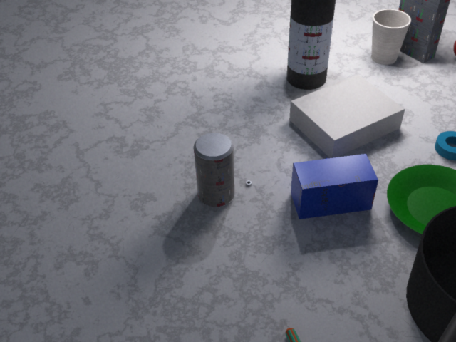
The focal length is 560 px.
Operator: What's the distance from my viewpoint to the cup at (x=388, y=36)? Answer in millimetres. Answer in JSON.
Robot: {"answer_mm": 1223}
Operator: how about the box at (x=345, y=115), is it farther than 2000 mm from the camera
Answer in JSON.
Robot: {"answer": false}
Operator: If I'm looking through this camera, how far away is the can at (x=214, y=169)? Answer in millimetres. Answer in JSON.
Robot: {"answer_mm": 920}
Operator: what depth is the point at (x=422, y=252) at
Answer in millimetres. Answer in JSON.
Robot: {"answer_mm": 770}
